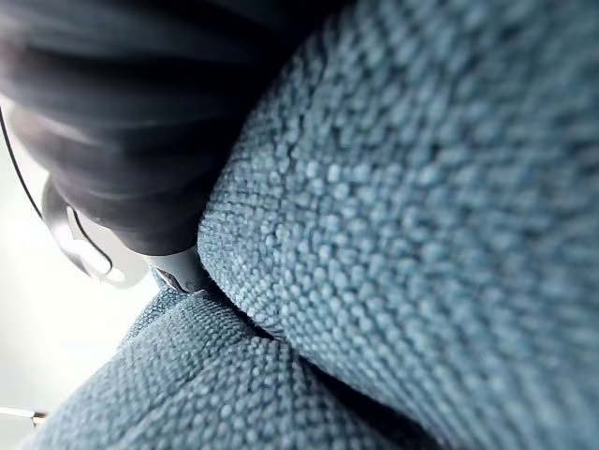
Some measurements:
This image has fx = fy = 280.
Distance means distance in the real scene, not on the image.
> How far is point (491, 109) to point (61, 72)?
The vector from point (491, 109) to point (61, 72) has a length of 5.9 cm.
> I want to know how far point (491, 109) is from the camera.
The camera's distance to point (491, 109) comes out to 3.3 cm.
> How far is point (401, 36) from point (262, 322)?
The straight-line distance between point (401, 36) and point (262, 322) is 5.4 cm.
> Is point (61, 72) at less than 2 cm from the camera?
No
> Which has the lower depth value, point (262, 322) or point (554, 99)?
Of point (554, 99) and point (262, 322), the one nearer the lens is point (554, 99).
> distance camera point (401, 36)
The z-distance from the camera to point (401, 36) is 3.9 cm.
